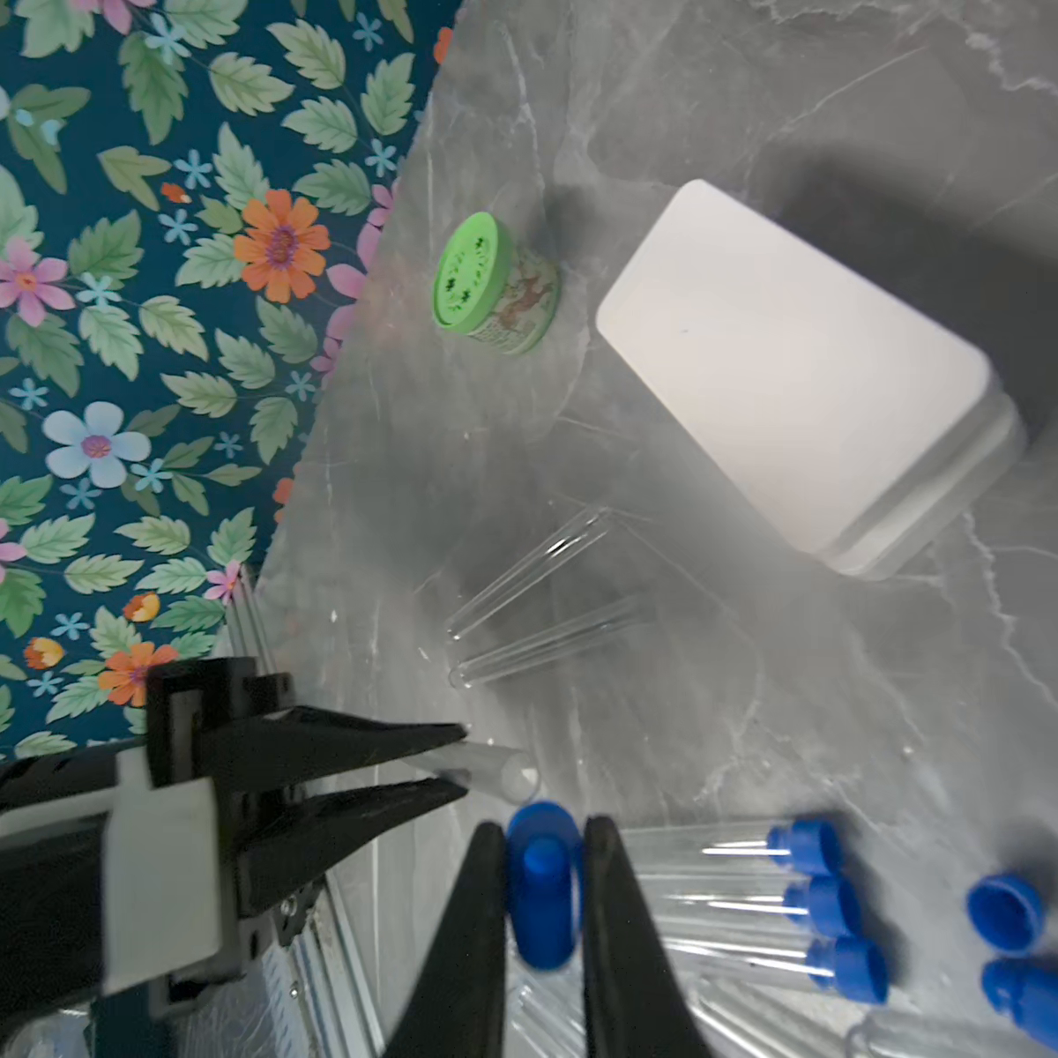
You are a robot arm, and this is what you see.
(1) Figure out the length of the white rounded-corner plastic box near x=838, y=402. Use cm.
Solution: Around 14.4 centimetres, longest side.
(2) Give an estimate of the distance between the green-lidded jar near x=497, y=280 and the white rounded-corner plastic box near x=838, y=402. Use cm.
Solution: ~21.7 centimetres
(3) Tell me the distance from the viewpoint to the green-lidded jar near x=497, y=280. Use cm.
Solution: The depth is 33.5 centimetres.
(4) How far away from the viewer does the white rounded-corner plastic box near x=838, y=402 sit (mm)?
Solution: Maybe 171 millimetres.
